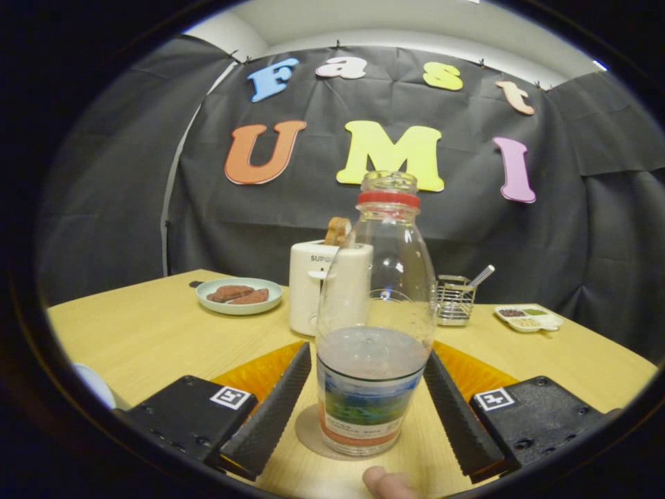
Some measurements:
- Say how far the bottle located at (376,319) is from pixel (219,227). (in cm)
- Roughly 80.4 cm.
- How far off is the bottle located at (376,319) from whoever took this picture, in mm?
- Roughly 96 mm.
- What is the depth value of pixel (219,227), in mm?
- Roughly 758 mm.
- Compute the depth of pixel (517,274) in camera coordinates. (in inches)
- Roughly 22.0 in.
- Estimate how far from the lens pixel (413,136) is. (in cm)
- Roughly 63.8 cm.
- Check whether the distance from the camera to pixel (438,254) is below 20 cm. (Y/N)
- N.
